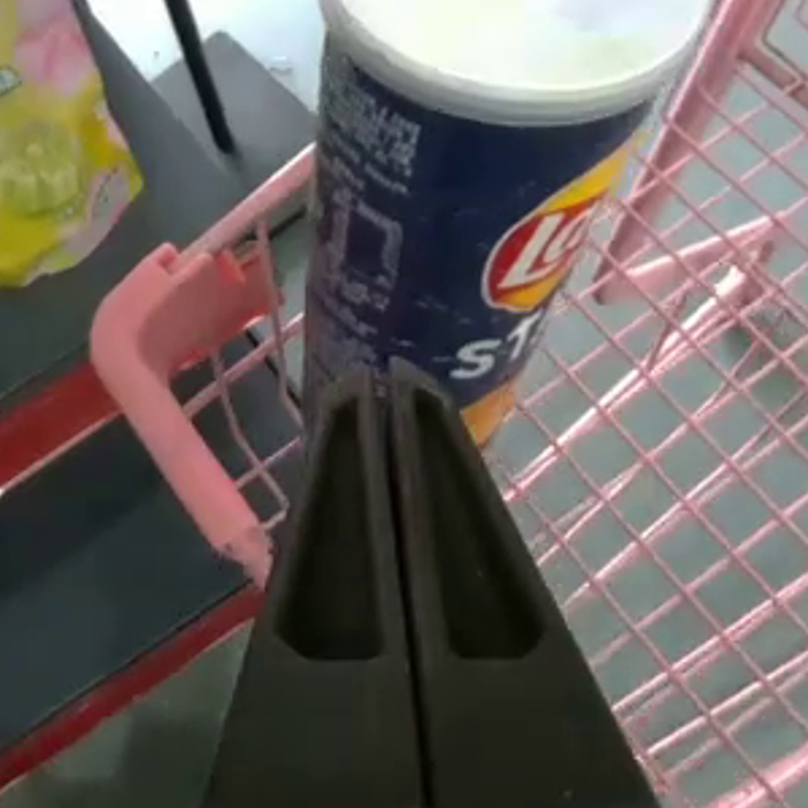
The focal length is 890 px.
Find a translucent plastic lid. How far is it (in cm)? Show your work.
Position in the image: (528, 31)
Opposite edges: (331, 29), (698, 29)
Apparent span = 698 - 331 = 367 px
True span ≈ 6.4 cm
Depth = focal length * true span / apparent span = 890 * 6.4 / 367 = 15.5 cm
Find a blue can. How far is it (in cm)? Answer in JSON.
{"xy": [479, 131], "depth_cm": 15.3}
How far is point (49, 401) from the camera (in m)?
0.480
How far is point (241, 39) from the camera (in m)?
1.203
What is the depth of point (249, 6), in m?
1.225
